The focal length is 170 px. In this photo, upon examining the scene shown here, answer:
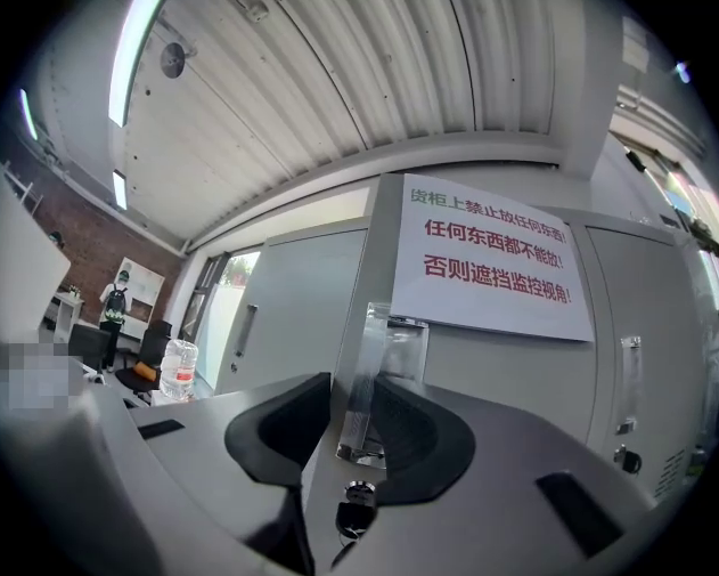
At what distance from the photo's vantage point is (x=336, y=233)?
292mm

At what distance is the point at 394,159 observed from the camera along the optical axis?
0.89 meters

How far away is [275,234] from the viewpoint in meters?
1.72

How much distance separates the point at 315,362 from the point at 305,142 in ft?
4.79

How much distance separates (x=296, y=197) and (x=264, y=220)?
1.496ft

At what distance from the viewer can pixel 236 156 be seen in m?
1.12

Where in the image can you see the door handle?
[382,350]

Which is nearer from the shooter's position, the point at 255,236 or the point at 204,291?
the point at 255,236

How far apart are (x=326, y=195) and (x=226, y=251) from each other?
7.535 ft

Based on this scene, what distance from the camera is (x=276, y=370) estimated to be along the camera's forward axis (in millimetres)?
230

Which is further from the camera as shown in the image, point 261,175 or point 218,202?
point 218,202

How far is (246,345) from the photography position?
0.919ft

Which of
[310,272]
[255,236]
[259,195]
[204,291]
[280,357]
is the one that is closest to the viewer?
[280,357]

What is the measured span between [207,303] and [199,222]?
1.42 metres

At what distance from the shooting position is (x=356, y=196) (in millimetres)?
1108

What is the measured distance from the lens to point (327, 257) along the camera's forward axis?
276 mm

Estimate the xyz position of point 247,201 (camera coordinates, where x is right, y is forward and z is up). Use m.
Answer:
(-1.291, 1.673, 1.014)

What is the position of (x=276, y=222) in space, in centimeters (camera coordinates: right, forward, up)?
(-80.6, 152.3, 63.5)
